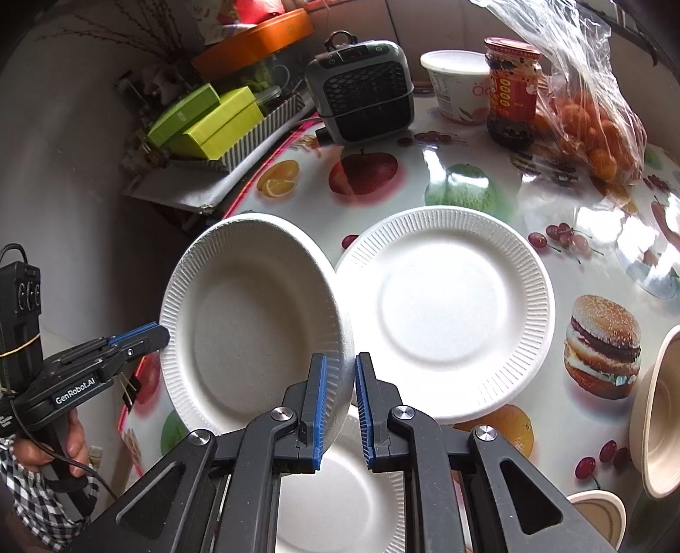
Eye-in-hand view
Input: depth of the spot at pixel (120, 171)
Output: 69cm
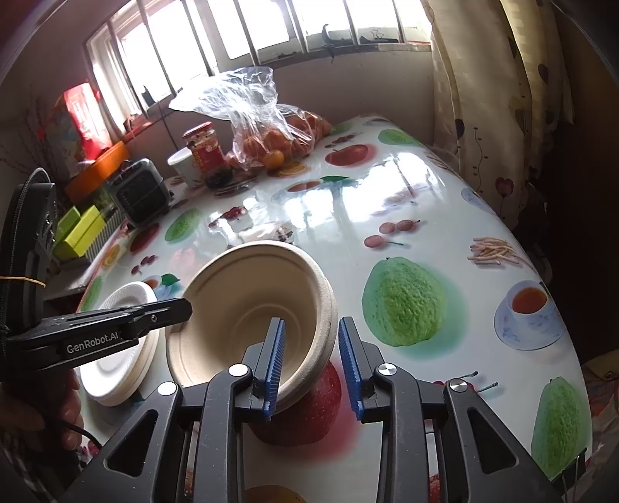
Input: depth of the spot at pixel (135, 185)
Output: 38cm
